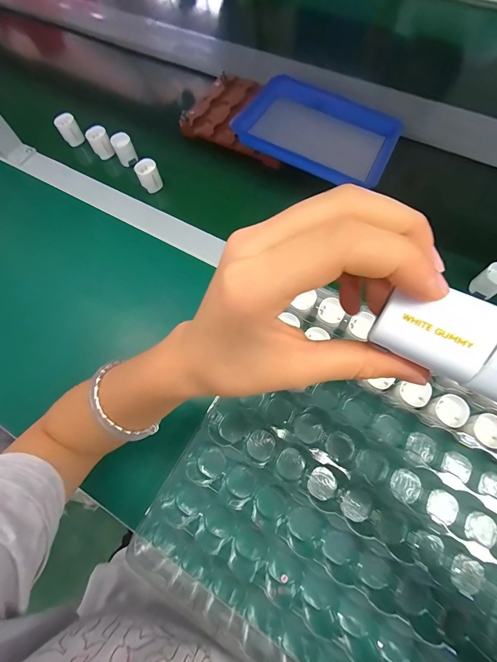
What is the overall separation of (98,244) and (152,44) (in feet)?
4.209

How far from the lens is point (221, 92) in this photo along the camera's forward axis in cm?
53.4

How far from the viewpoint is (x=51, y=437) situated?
0.922 ft

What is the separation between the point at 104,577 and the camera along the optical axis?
39.0cm

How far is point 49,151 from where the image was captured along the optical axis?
1.714 feet

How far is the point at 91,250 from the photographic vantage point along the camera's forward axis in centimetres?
68.5

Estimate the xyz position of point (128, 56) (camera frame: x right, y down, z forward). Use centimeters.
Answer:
(-55.5, -126.3, 144.8)

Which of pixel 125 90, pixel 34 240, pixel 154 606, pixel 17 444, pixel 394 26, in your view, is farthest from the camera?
pixel 125 90

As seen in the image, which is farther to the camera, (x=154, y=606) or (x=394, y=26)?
(x=394, y=26)

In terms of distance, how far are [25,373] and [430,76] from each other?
142.9 centimetres

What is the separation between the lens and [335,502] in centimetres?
31.2

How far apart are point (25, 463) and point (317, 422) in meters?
0.262

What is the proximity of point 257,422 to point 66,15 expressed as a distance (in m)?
1.754

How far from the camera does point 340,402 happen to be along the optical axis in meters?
0.339

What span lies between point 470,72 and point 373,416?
4.058ft

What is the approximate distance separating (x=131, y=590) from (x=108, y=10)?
1.850 meters

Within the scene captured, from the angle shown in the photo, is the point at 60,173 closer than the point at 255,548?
No

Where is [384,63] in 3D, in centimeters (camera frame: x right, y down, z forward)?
(41.0, -80.9, 95.0)

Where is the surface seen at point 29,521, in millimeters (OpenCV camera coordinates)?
(-151, 131, 217)

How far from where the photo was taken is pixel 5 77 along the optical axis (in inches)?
20.46

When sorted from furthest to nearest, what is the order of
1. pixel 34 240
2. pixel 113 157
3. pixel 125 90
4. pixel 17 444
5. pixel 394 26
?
pixel 125 90, pixel 394 26, pixel 34 240, pixel 113 157, pixel 17 444

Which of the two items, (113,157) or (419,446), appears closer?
(419,446)

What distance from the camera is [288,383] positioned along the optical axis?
0.457ft
